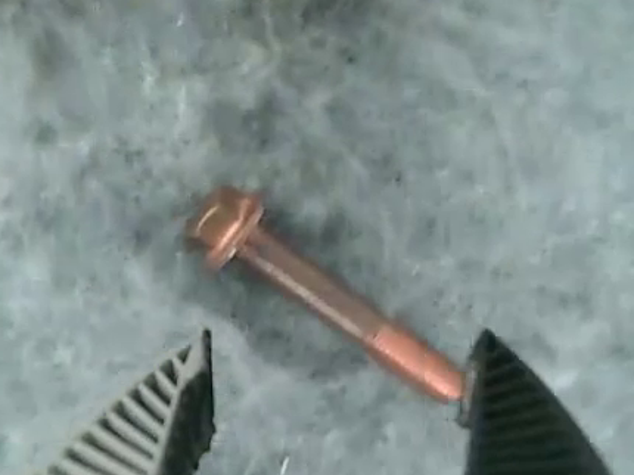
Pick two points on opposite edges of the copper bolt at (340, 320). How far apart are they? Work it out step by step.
Physical span: about 6.2 cm
Edge pixels: (203, 203), (426, 394)
Apparent span = sqrt((426 - 203)^2 + (394 - 203)^2) = 294 px
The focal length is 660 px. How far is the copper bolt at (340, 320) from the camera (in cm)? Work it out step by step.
Depth = focal length * physical span / apparent span = 660 * 6.2 / 294 = 13.9 cm
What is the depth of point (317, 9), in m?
0.132
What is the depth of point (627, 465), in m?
0.151
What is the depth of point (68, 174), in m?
0.131
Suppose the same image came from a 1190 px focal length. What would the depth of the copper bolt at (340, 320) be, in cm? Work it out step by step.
Depth = focal length * physical span / apparent span = 1190 * 6.2 / 294 = 25.1 cm
